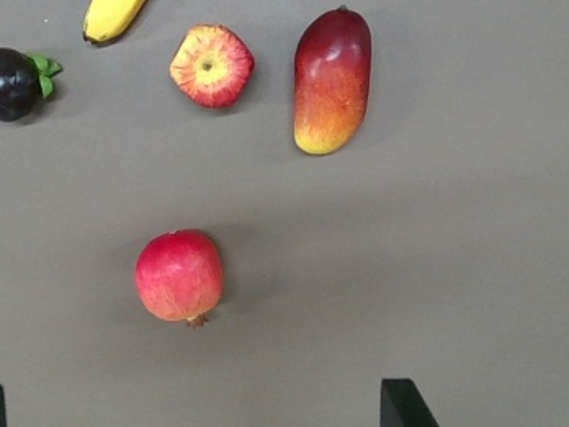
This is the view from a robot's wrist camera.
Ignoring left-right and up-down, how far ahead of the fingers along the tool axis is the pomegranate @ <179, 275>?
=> 36.3 centimeters.
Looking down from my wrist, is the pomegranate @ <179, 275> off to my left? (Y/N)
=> Y.
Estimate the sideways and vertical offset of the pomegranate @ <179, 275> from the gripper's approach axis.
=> 3.9 centimeters to the left, 7.0 centimeters down.
